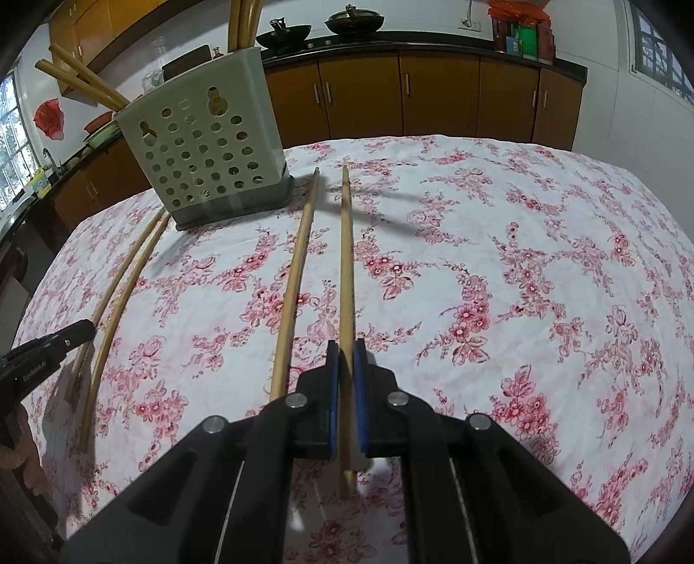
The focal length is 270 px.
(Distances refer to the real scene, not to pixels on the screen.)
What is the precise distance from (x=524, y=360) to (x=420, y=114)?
138.0 centimetres

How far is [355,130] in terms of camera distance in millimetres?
1210

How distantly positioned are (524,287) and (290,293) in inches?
5.83

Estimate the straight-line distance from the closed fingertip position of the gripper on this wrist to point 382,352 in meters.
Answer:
0.018

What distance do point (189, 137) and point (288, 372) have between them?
19.3 cm

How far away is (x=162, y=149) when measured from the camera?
0.166 m

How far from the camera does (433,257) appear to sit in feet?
0.551

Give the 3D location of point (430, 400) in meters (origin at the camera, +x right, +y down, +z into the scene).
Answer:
(0.040, 0.054, 0.111)

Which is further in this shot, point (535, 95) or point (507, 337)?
point (535, 95)

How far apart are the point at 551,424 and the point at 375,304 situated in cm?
12.1

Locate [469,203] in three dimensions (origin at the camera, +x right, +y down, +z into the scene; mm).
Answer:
(106, -68, 204)

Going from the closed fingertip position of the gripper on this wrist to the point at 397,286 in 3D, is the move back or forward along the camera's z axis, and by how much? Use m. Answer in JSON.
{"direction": "forward", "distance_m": 0.027}

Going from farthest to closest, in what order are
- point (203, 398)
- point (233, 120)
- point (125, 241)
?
point (125, 241) → point (233, 120) → point (203, 398)

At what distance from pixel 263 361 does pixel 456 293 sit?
4.57 inches

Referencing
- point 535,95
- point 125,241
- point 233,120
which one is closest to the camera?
point 233,120

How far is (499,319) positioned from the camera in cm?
13.1

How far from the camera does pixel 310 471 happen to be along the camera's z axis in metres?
0.097

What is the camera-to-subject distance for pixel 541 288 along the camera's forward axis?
0.139m

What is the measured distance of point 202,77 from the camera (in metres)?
0.125

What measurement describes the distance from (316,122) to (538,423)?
1420mm

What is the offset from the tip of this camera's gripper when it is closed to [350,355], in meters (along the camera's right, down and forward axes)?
(0.001, 0.000, 0.000)

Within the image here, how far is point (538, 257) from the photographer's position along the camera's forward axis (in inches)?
6.14

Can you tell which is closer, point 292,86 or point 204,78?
point 204,78

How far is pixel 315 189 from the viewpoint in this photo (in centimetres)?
24.0

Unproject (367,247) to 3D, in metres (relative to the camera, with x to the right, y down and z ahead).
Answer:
(0.015, -0.024, 0.181)

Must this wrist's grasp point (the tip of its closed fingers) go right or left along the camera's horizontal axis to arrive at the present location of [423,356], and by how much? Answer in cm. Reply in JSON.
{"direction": "right", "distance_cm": 3.8}

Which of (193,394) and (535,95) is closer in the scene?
(193,394)
